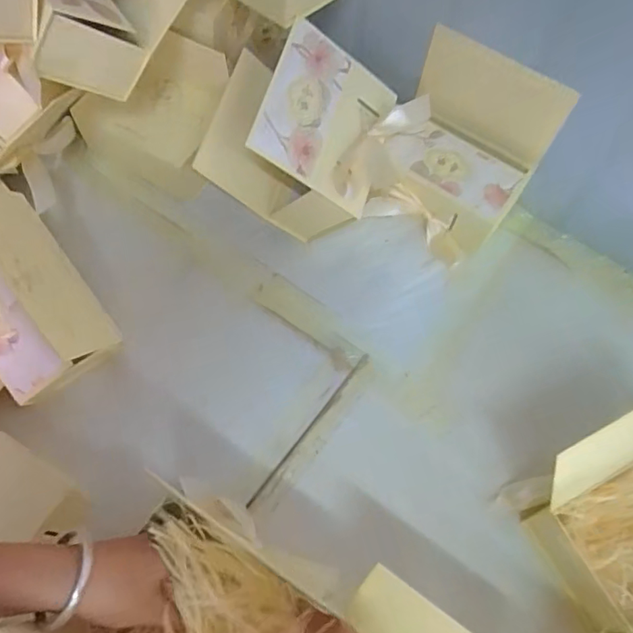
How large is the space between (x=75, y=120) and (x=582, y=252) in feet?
2.013

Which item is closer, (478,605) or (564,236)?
(478,605)

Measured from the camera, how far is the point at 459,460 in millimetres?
502

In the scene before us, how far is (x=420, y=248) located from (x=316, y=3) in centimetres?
27.1

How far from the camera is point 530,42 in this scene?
51.9 cm

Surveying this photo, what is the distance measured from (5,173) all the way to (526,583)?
639 millimetres

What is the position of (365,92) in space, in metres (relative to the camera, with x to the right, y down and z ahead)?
(0.051, -0.231, 0.548)

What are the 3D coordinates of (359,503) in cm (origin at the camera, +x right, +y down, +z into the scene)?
(3.9, 17.0, 48.2)

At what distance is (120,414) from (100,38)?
347 millimetres

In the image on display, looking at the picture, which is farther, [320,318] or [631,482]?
[320,318]

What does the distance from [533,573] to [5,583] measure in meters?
0.405

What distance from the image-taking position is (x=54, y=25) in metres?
0.442

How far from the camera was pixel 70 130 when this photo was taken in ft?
2.067

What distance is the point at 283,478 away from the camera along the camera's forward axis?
0.485m

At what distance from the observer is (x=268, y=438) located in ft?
1.664

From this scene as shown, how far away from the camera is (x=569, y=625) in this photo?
1.412 feet

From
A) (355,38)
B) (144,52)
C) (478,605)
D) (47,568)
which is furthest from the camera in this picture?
(355,38)

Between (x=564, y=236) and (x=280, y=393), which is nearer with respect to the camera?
(x=280, y=393)

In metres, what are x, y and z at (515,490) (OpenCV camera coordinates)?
(0.179, 0.157, 0.477)

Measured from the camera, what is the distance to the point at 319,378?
535mm

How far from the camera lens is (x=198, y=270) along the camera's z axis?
595 millimetres

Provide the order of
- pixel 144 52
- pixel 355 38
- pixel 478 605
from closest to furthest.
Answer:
pixel 478 605, pixel 144 52, pixel 355 38
